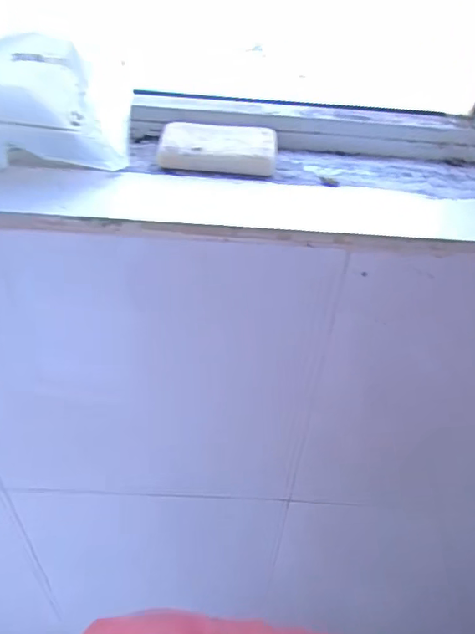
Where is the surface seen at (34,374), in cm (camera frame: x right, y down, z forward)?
(-52.1, 14.7, 128.1)

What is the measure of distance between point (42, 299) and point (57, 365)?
0.18 meters

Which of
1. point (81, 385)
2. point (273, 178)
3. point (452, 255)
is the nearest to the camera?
point (452, 255)

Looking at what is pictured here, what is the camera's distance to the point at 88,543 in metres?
1.38

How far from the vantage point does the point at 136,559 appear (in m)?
1.38

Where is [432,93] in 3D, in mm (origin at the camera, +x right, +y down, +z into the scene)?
(162, -185, 413)

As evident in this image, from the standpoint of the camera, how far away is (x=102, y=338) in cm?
136.5

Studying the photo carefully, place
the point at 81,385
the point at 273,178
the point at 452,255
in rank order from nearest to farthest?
the point at 452,255
the point at 273,178
the point at 81,385

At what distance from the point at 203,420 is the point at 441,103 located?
3.775 feet

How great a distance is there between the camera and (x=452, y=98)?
0.41 m

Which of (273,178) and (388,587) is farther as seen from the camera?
(388,587)

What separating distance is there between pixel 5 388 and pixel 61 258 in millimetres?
350

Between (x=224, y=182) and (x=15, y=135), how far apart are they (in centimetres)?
15.5

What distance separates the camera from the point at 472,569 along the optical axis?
101.0cm

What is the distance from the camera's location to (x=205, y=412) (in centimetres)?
143.2

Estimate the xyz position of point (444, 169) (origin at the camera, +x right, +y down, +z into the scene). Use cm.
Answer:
(16.5, -11.8, 39.9)

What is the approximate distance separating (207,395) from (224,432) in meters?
0.12

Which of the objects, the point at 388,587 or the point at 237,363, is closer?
the point at 388,587

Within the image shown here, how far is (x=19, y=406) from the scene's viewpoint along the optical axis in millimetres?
1261

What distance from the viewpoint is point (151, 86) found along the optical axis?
0.41 m

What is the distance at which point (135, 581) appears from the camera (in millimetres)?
1379

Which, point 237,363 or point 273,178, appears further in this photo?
point 237,363

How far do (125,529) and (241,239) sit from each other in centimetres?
130.0
